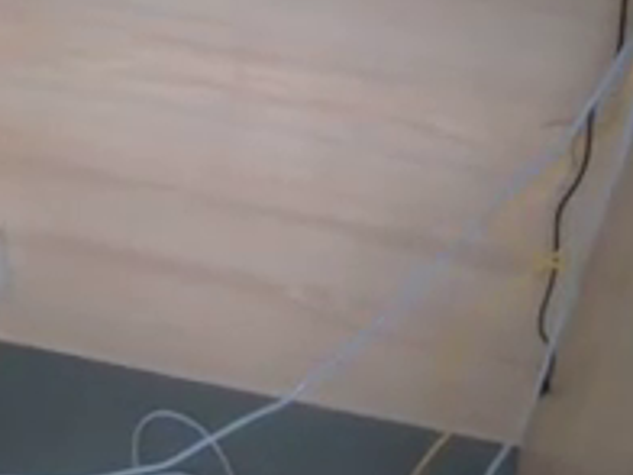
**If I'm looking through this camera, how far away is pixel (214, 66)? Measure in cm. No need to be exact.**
about 116 cm

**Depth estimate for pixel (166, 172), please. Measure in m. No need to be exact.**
about 1.26 m

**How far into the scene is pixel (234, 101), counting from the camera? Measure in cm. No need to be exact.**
about 118 cm

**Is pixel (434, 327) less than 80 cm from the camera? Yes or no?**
no

